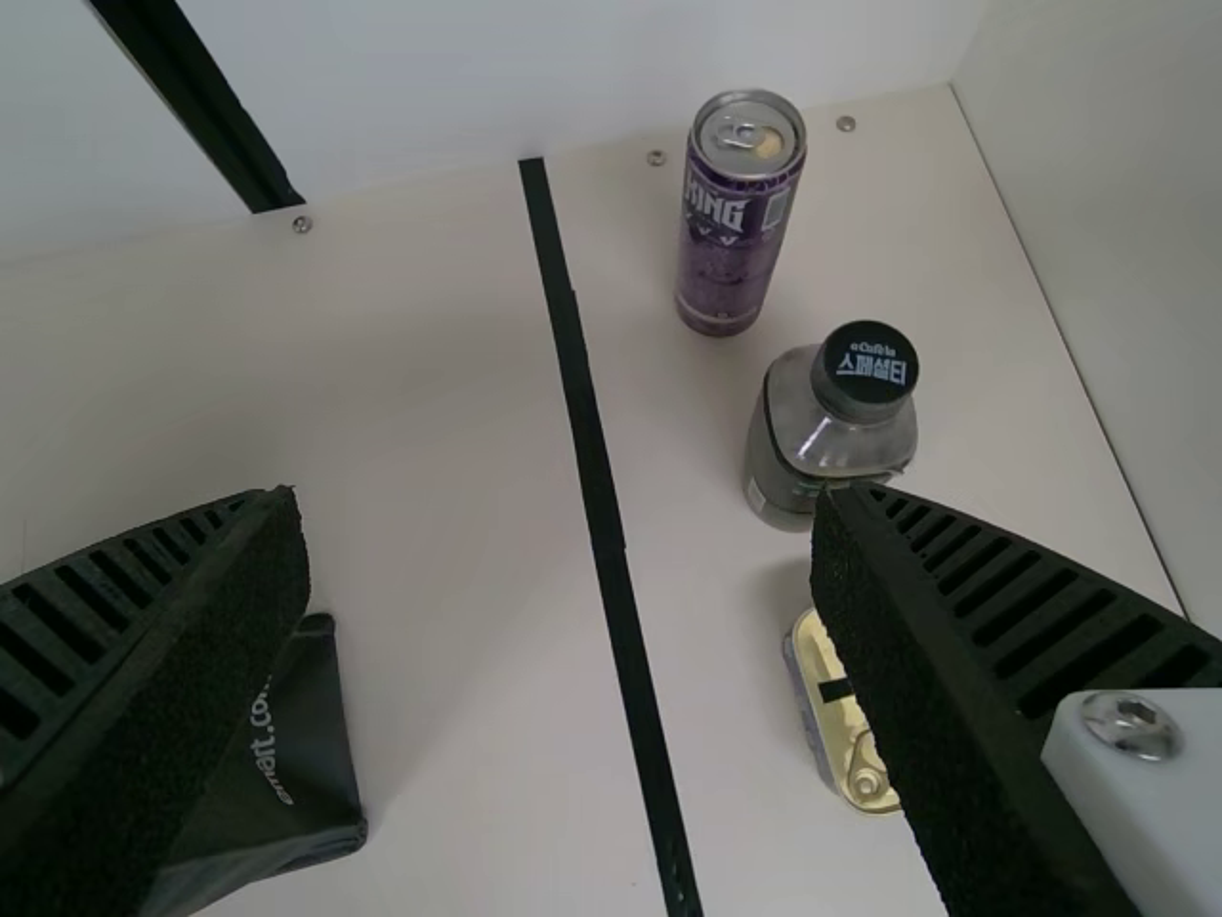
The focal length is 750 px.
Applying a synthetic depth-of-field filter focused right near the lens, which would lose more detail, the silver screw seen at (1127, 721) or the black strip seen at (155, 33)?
the black strip
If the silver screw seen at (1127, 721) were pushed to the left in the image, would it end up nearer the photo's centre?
yes
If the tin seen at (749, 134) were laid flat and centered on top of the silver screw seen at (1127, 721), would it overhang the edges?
yes
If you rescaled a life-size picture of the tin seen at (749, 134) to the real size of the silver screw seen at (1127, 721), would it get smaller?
yes
